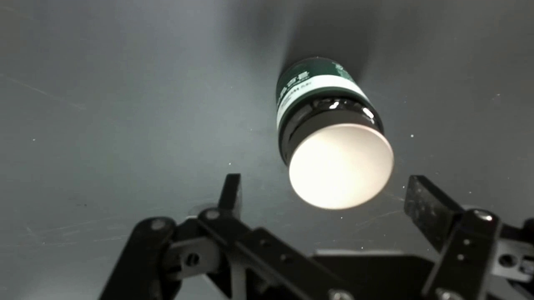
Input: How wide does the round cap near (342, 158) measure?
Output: 58mm.
